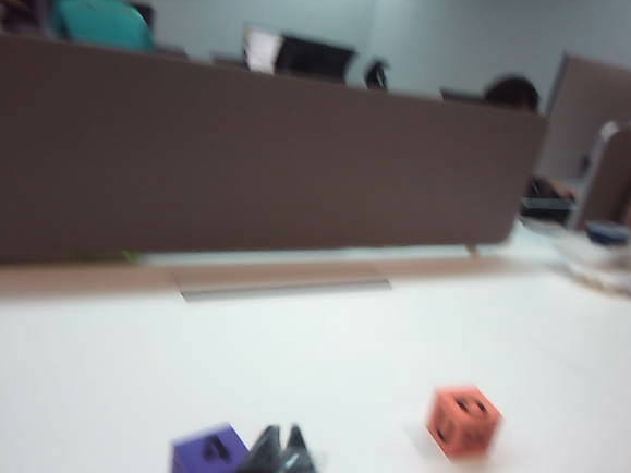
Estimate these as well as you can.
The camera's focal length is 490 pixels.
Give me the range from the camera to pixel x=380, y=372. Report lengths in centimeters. around 62.6 centimeters
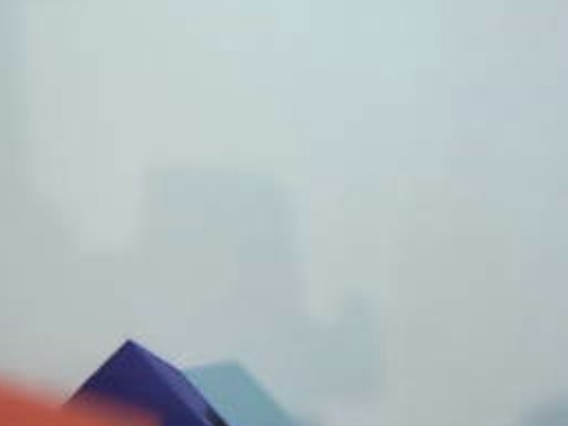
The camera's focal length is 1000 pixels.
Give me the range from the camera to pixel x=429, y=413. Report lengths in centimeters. around 21.9 centimeters
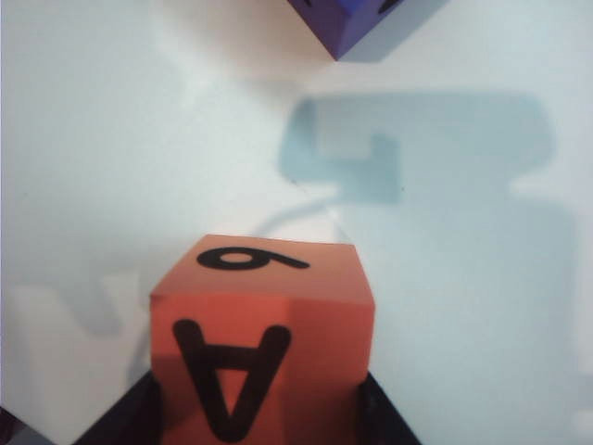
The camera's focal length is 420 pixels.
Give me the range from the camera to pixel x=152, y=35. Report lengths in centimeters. around 12.9 centimeters
